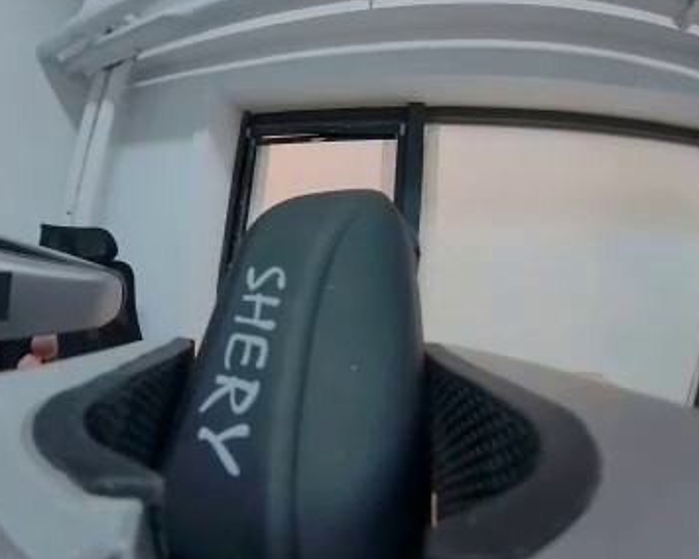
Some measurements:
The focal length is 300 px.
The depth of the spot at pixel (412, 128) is 48.6 inches.
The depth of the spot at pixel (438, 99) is 45.9 inches.
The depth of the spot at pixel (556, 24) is 31.8 inches.
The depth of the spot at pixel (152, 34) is 34.4 inches.
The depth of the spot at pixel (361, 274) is 3.3 inches.
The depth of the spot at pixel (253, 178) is 58.8 inches.
